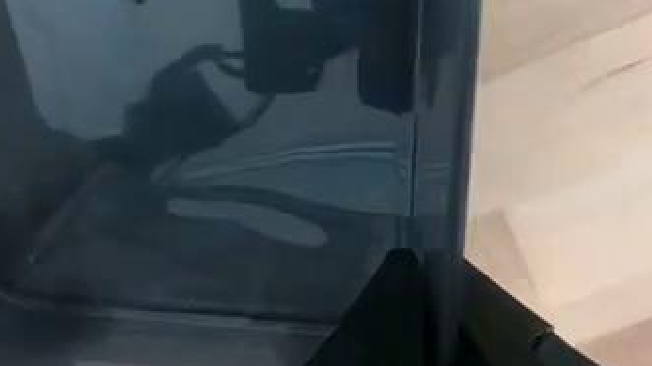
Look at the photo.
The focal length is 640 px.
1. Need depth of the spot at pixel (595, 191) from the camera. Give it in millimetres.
Around 230 millimetres
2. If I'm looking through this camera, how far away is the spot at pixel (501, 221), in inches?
Around 9.4 inches
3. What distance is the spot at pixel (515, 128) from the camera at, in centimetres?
Around 22.6 centimetres
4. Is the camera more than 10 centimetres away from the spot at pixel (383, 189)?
Yes
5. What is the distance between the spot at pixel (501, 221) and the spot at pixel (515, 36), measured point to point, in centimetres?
Around 7.0 centimetres
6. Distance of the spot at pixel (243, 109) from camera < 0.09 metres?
No
